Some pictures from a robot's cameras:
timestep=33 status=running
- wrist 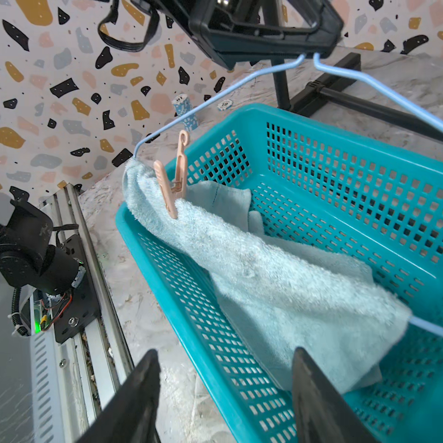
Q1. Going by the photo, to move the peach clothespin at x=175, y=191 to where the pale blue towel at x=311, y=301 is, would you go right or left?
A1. right

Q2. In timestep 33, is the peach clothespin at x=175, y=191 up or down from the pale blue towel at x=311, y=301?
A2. up

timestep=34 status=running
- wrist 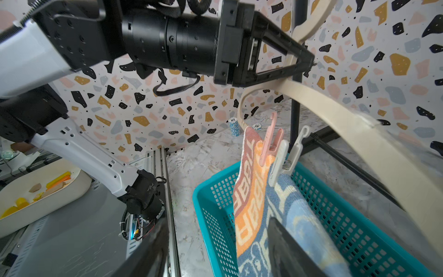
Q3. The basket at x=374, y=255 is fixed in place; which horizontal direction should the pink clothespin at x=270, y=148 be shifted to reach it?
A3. right

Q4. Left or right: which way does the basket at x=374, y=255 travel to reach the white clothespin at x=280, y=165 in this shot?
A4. left

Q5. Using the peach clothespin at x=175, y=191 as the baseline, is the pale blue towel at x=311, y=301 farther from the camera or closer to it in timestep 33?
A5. closer

